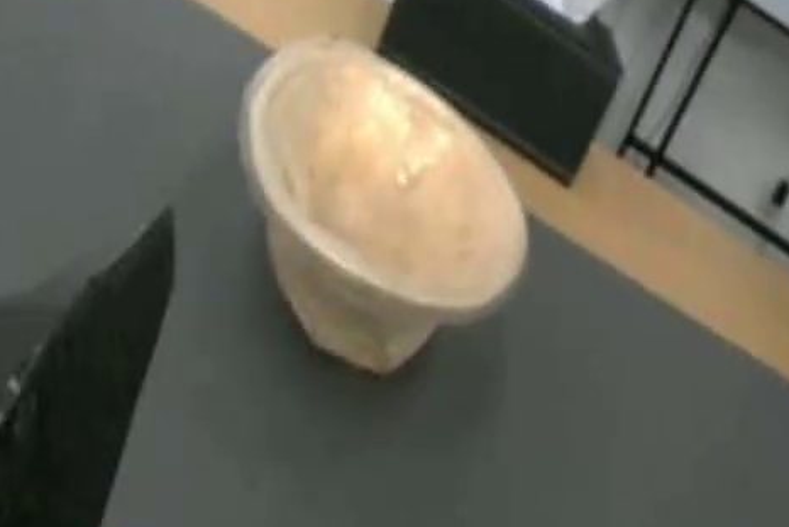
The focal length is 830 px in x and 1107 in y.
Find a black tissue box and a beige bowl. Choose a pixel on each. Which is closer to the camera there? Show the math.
Black tissue box: at (537, 77), depth ≈ 70.9 cm
Beige bowl: at (390, 207), depth ≈ 47.8 cm
Compare the depths: 47.8 < 70.9
Closer: beige bowl
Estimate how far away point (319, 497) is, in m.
0.349
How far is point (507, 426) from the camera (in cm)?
44.6
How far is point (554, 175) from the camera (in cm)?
73.4
